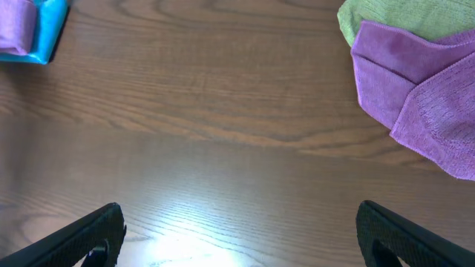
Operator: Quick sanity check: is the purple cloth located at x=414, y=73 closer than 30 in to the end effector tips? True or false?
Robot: True.
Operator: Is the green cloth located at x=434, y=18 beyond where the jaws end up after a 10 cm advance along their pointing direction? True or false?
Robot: True.
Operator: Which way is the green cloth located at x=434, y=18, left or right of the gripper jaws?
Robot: Right.
